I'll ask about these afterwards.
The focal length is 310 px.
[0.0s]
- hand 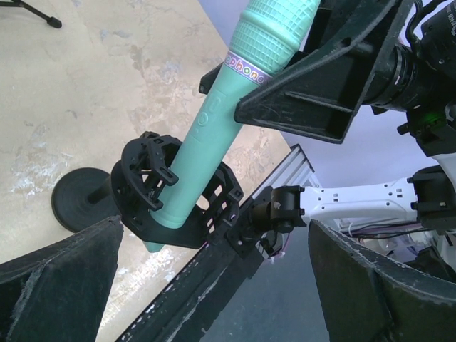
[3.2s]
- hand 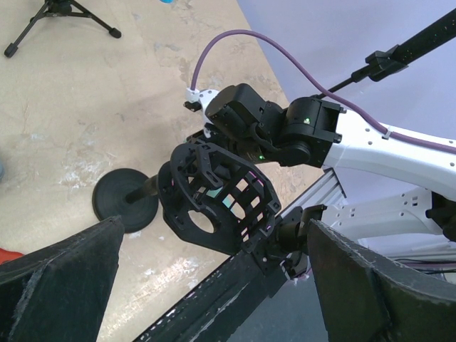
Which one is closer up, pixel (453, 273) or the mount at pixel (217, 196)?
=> The mount at pixel (217, 196)
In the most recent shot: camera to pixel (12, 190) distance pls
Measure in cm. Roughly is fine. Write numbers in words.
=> Forty-three centimetres
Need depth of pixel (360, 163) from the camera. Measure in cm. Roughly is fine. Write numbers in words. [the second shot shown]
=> Thirty-eight centimetres
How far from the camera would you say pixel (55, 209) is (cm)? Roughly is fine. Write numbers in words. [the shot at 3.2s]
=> Forty-six centimetres
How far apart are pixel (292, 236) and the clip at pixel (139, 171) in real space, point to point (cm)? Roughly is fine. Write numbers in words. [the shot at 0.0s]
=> Sixty-three centimetres
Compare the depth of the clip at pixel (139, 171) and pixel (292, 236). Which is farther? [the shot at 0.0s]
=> Pixel (292, 236)
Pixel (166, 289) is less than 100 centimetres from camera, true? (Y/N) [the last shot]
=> Y
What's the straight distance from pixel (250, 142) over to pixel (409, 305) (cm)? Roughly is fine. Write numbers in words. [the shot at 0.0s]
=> Seventy-four centimetres
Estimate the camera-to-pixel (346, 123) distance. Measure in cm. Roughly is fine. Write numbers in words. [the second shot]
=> Thirty-eight centimetres
